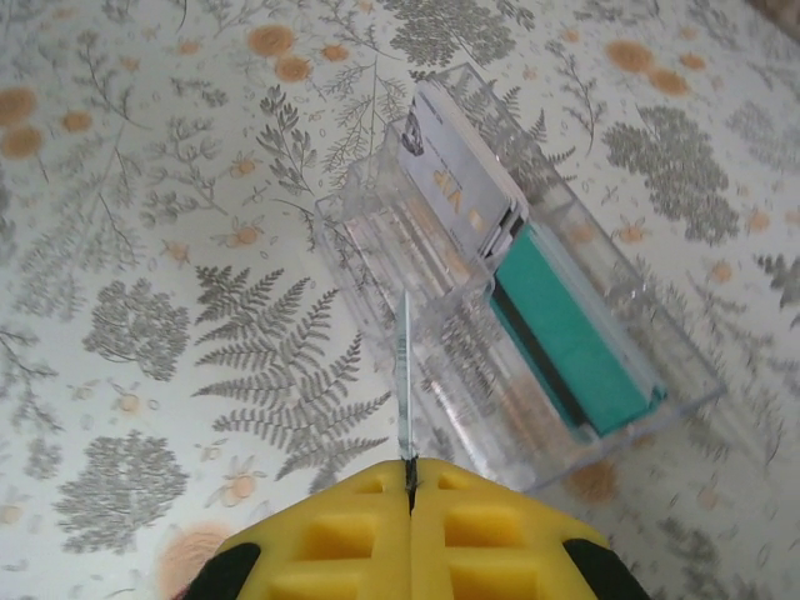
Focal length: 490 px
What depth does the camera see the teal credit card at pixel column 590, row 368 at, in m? 0.198 m
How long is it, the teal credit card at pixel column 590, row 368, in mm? 87 mm
